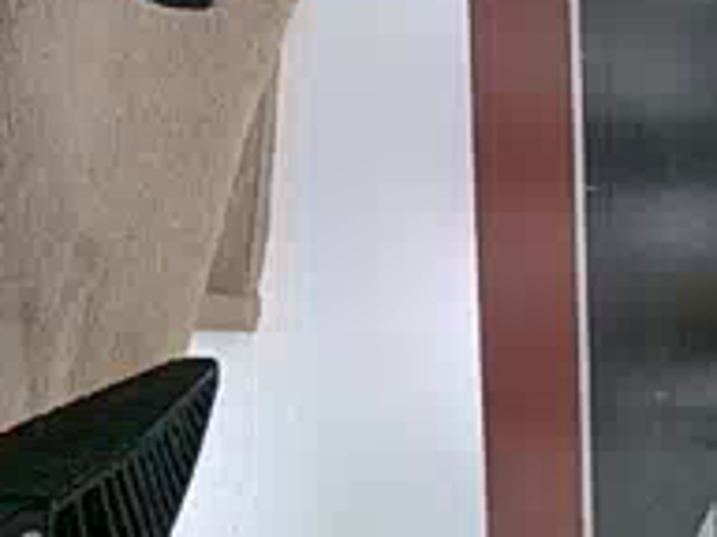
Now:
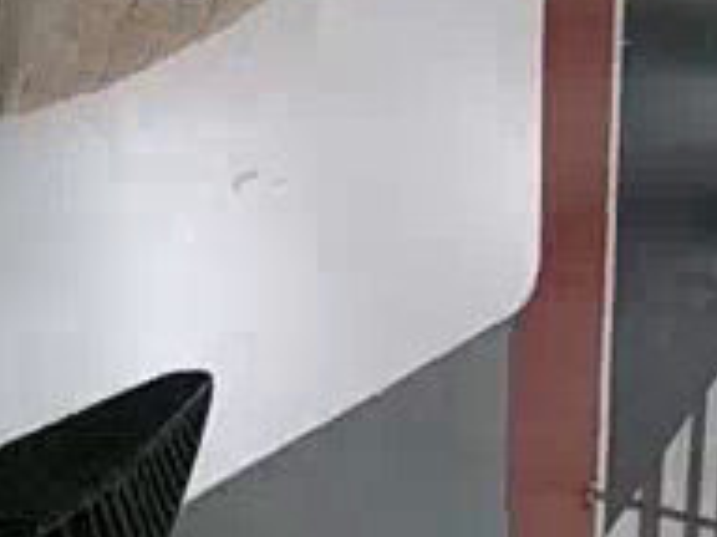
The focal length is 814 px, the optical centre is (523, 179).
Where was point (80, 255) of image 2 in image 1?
out of view
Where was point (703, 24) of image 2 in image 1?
[664, 157]
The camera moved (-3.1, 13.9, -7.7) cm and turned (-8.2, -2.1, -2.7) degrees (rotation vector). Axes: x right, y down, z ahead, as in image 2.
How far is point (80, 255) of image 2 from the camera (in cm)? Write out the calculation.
In image 1: out of view, so can't triangulate
Estimated depth ≈ 30.1 cm
